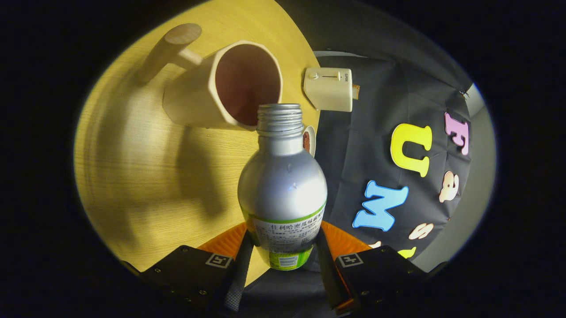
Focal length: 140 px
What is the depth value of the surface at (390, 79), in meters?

In this image, the depth of the surface at (390, 79) is roughly 0.547 meters.

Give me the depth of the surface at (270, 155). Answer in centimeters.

In this image, the depth of the surface at (270, 155) is roughly 8.1 centimeters.

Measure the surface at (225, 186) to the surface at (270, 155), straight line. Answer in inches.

The direct distance between the surface at (225, 186) and the surface at (270, 155) works out to 6.4 inches.

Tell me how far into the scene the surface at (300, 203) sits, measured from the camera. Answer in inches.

The estimated depth of the surface at (300, 203) from the camera is 3.1 inches.

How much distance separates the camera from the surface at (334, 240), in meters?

The surface at (334, 240) sits 0.098 meters from the camera.

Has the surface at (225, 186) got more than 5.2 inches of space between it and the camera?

Yes.

